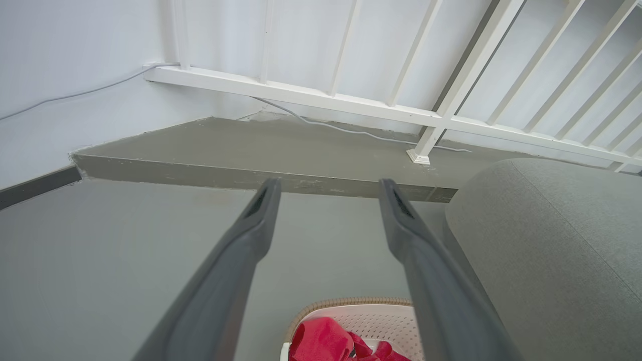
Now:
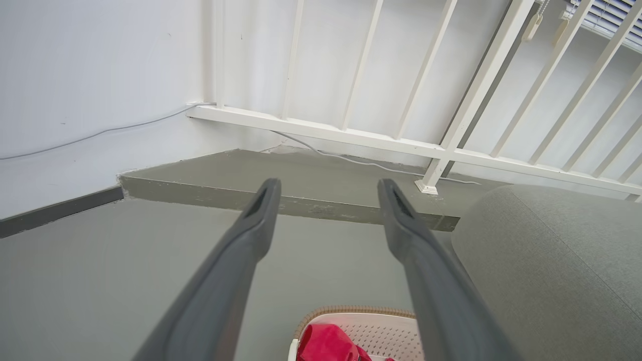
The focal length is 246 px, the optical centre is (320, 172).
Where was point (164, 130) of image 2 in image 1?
[119, 97]
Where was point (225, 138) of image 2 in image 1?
[196, 105]
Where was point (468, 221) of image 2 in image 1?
[466, 197]
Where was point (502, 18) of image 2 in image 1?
out of view
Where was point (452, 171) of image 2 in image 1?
[444, 138]
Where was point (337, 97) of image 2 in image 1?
[324, 56]
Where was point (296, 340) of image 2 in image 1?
[287, 343]
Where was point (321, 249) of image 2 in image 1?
[310, 228]
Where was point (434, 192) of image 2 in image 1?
[426, 162]
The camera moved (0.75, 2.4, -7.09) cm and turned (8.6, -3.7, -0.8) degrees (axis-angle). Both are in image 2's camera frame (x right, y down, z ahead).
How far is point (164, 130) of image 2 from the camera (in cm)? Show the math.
Same point in image 1: (119, 97)
Lens distortion: too large to triangulate
Depth by eye ≈ 65.4 cm
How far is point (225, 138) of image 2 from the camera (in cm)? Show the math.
Same point in image 1: (196, 105)
Lens distortion: small
Without the rotation = (196, 105) rotated by (-8.6, 3.7, 0.8) degrees = (219, 143)
Disparity in x = 219 − 225 = -6 px, too small to triangulate
Depth by eye ≈ 82.3 cm
